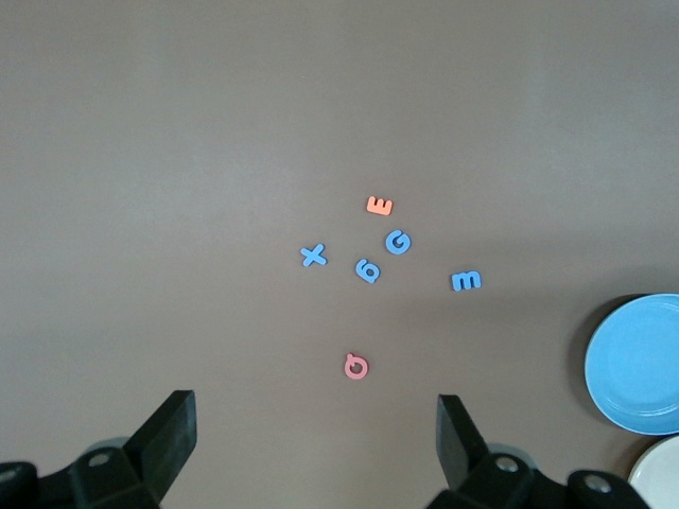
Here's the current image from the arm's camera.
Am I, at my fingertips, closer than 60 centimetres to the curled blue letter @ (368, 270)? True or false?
true

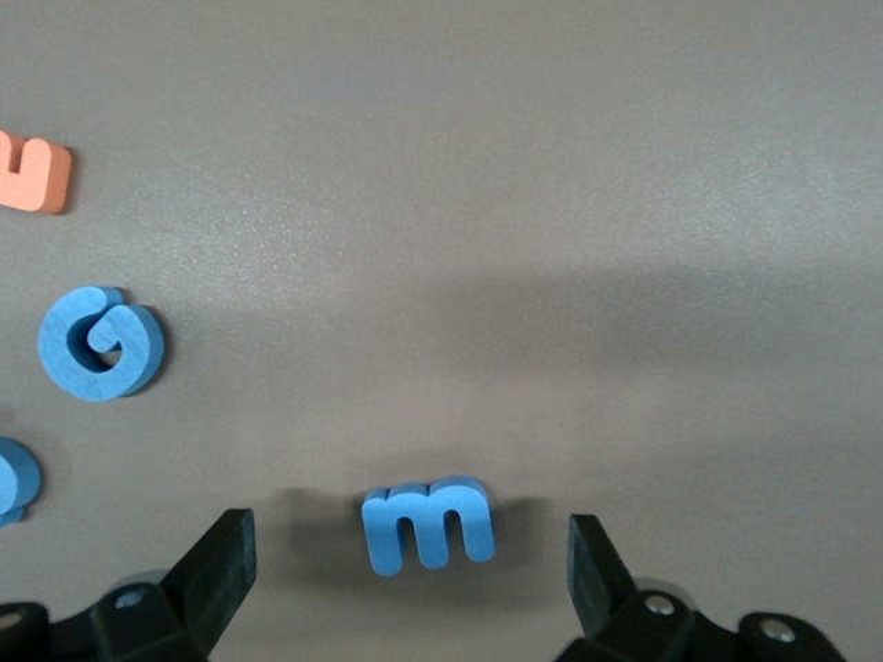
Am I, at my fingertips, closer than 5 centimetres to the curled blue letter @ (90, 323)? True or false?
false

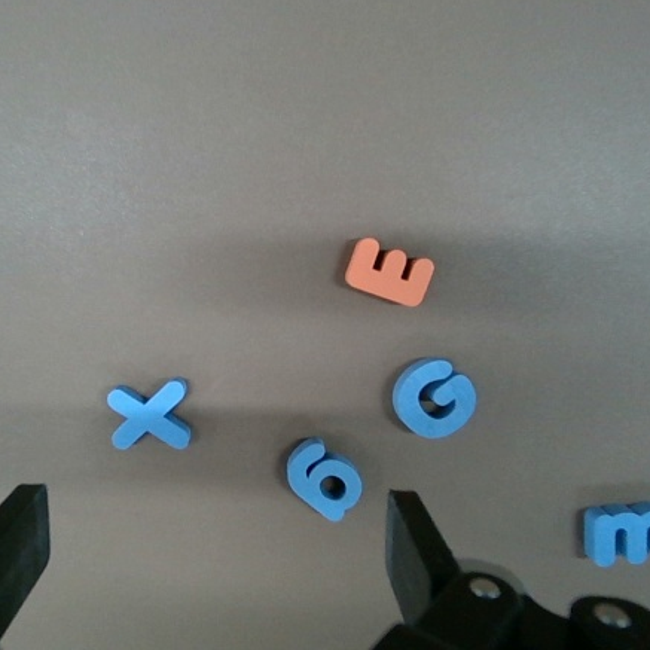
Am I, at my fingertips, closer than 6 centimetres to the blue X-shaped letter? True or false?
false

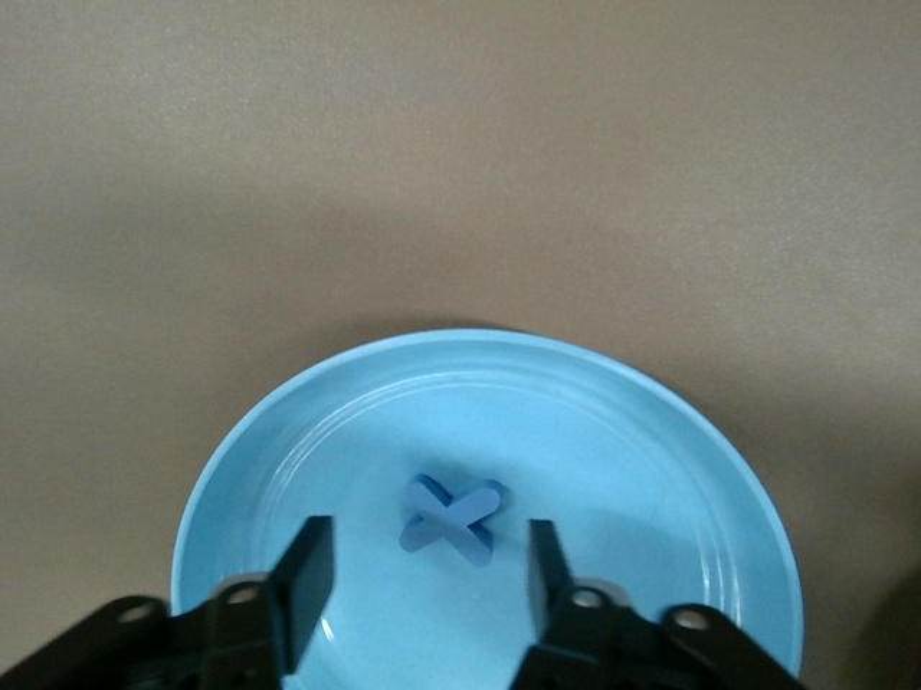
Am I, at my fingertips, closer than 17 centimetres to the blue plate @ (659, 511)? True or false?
true

